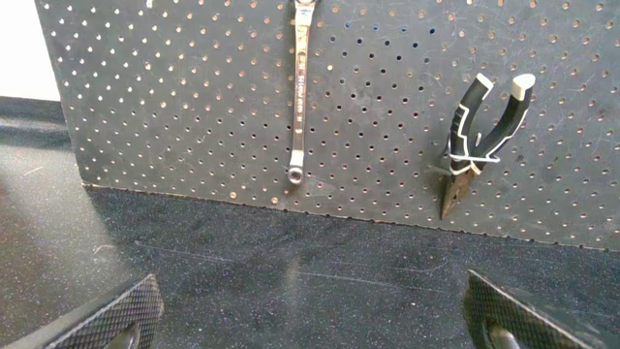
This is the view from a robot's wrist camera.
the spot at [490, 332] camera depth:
7.7 centimeters
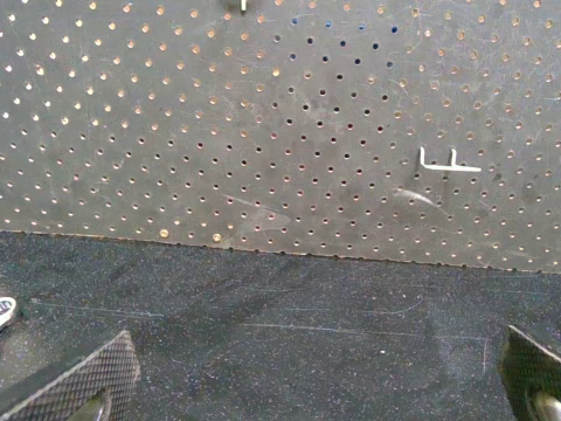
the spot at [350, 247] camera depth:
36.9 centimeters
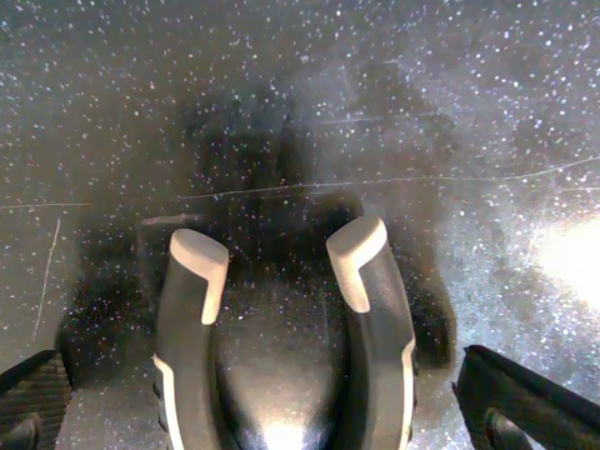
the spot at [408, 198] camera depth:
9.9 centimeters
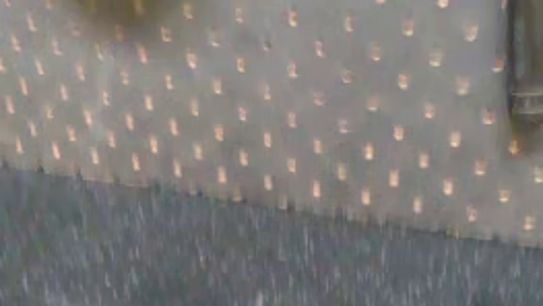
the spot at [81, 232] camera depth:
35.7 centimeters
